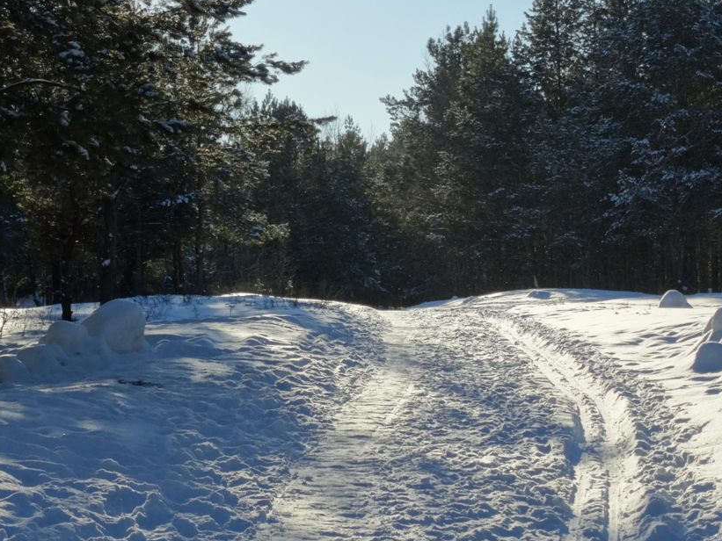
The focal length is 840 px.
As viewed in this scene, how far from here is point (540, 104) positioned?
4878cm

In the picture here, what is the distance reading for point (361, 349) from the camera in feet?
46.9

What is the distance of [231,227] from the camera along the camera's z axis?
1022 inches

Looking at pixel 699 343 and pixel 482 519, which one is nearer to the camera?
pixel 482 519

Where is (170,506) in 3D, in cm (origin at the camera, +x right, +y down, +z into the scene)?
(-137, 168, 609)

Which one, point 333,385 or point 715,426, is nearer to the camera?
point 715,426

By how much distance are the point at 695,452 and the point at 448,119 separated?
49.8 meters

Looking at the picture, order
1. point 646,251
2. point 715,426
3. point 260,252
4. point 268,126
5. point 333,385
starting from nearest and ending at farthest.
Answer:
1. point 715,426
2. point 333,385
3. point 268,126
4. point 260,252
5. point 646,251

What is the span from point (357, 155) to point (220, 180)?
49.0 m

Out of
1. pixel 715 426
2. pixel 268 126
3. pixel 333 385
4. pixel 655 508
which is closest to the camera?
pixel 655 508

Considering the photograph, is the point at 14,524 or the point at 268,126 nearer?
the point at 14,524

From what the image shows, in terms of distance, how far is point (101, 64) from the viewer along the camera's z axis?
894 centimetres

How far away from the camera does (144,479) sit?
255 inches

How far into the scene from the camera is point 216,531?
5.74m

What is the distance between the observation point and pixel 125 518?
18.7 feet

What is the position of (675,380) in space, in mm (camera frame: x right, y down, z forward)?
(3759, 1295, 10609)

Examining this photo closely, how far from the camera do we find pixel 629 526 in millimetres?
5945

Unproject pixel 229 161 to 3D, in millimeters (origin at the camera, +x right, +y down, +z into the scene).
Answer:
(-3633, -3035, 22810)

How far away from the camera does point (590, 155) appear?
4193cm

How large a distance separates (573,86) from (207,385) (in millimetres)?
40038

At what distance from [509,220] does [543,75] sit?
8.98 metres

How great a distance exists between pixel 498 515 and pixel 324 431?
2.84 m

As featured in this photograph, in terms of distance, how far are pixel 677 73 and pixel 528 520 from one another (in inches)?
1446
